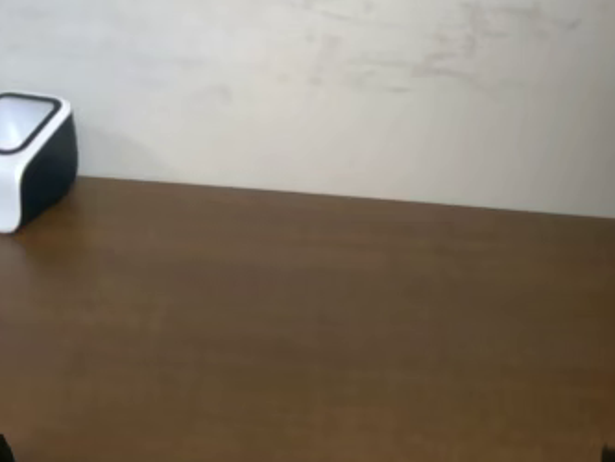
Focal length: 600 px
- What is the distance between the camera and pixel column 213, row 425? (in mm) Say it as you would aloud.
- three hundred twenty-eight millimetres
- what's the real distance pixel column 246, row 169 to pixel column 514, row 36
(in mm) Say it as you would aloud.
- two hundred eighty-four millimetres
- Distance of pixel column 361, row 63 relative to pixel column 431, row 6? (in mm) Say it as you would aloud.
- seventy-nine millimetres
